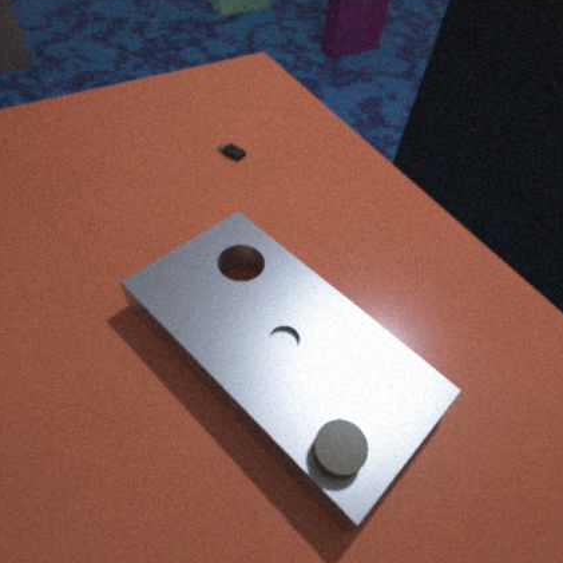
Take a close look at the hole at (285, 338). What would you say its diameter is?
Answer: 1.8 cm.
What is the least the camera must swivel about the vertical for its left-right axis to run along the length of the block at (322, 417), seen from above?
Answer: 45 deg.
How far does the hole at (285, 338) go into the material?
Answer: 0.4 cm.
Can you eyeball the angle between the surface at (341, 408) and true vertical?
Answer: 90 deg.
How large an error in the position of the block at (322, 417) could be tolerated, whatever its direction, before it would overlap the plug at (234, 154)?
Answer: 8.5 cm.
